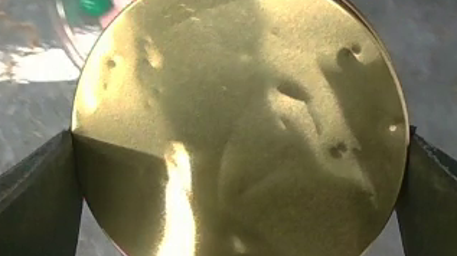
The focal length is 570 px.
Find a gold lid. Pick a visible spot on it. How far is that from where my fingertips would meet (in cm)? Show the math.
Where the fingertips would meet: pixel (242, 153), depth: about 14.9 cm
Gold lid: pixel (241, 127), depth: about 13.2 cm
Forward = object depth - fingertip depth = 13.2 - 14.9 = -1.7 cm
Right of the fingertips: about 0.0 cm
Down from the fingertips: about -0.8 cm
Total distance = sqrt(forward^2 + right^2 + down^2) = sqrt((-1.7)^2 + 0.0^2 + (-0.8)^2) = 1.9 cm
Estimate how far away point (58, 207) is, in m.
0.123
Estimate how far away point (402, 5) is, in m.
0.253
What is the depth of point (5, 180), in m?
0.111
